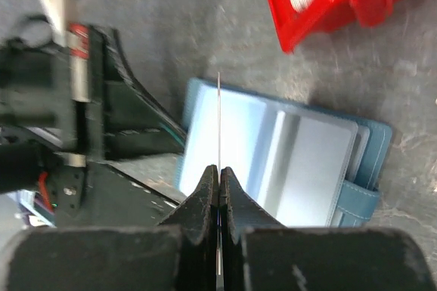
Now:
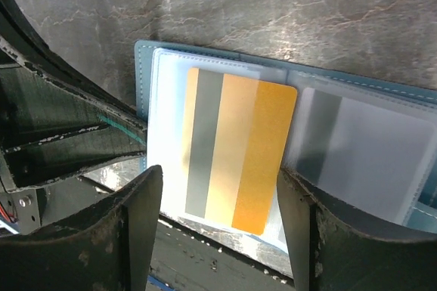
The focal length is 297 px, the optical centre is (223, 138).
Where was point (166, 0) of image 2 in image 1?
[213, 57]
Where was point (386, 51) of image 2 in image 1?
[343, 102]
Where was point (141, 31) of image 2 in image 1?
[192, 73]
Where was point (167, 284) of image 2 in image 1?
hidden
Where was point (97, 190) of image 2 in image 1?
[133, 184]
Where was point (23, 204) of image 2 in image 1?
[67, 193]
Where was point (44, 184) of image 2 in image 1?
[117, 161]
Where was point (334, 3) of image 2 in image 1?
[315, 72]
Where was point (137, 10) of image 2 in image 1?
[192, 61]
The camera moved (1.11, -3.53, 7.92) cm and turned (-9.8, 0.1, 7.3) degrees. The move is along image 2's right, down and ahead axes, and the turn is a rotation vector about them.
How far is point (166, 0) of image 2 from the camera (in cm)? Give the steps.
Same point in image 1: (213, 57)
Lens distortion: small
With the camera's turn undone = (213, 57) rotated by (9.8, -0.1, -7.3) degrees = (198, 1)
Disparity in x = 198 - 166 = 32 px
Pixels from centre = 198 - 223 = -25 px
Depth = (focal length * move right - pixels from centre * move ahead) / disparity = (297 * 1.11 - (-25) * 7.92) / 32 = (329.67 - (-198)) / 32 = 527.67 / 32 = 16.5 cm
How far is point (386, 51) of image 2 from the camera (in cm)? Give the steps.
Same point in image 1: (343, 102)
Lens distortion: small
With the camera's turn undone = (343, 102) rotated by (9.8, -0.1, -7.3) degrees = (338, 33)
Disparity in x = 338 - 386 = -48 px
Pixels from centre = 338 - 223 = 115 px
Depth = (focal length * move right - pixels from centre * move ahead) / disparity = (297 * 1.11 - 115 * 7.92) / (-48) = (329.67 - 910.8) / (-48) = -581.13 / (-48) = 12.1 cm
